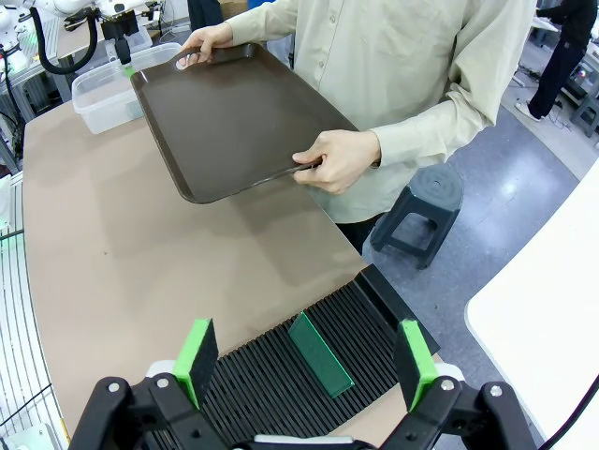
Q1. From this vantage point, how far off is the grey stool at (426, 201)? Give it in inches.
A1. 51.8 inches

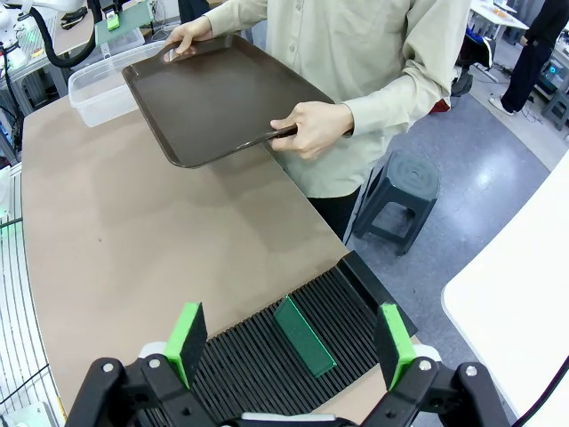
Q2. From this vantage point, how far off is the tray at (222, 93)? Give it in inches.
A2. 22.2 inches

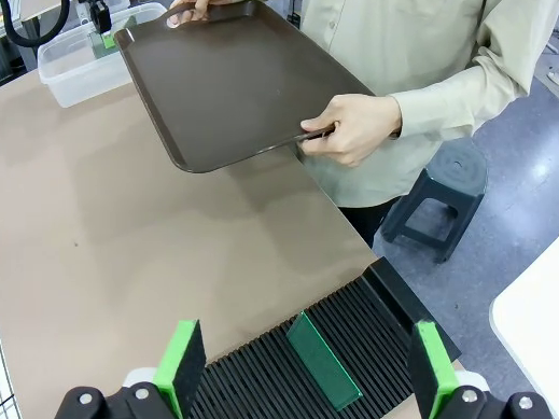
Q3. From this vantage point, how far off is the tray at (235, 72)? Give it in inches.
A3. 22.5 inches

